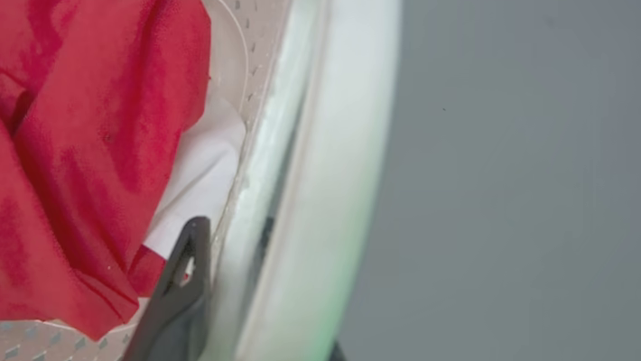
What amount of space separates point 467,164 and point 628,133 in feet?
0.57

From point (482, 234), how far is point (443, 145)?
0.09m

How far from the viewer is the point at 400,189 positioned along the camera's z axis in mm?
450

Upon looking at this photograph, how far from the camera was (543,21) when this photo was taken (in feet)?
1.67

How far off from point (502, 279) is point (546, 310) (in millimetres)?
50

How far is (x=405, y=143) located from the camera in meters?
0.46

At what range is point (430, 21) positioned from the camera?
1.589ft

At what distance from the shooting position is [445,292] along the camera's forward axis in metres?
0.44

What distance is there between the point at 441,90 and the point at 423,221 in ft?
0.43

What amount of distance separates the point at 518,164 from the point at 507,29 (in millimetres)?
138

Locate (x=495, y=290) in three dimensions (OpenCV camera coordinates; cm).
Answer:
(15.9, 10.3, 45.1)

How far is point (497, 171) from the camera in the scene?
1.562 feet

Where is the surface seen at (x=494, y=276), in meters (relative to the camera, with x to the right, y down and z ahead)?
(0.159, 0.090, 0.454)

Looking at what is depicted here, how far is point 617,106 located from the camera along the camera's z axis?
1.688 feet

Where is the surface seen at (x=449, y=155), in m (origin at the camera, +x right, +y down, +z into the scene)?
(0.121, -0.024, 0.469)

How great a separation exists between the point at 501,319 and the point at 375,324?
0.12 m

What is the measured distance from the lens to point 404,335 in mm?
423

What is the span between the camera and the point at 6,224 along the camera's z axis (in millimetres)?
159
